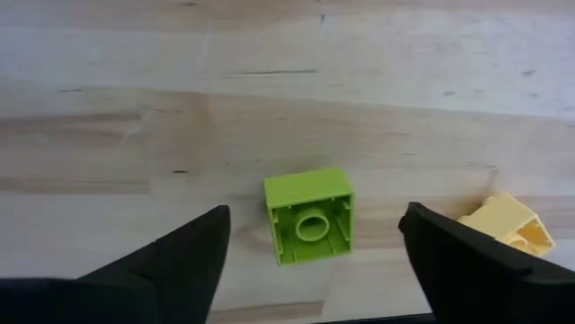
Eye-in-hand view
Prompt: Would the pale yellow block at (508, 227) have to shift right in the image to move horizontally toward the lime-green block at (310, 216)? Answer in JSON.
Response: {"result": "no"}

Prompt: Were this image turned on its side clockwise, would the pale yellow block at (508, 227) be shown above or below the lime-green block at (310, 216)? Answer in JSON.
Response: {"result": "below"}

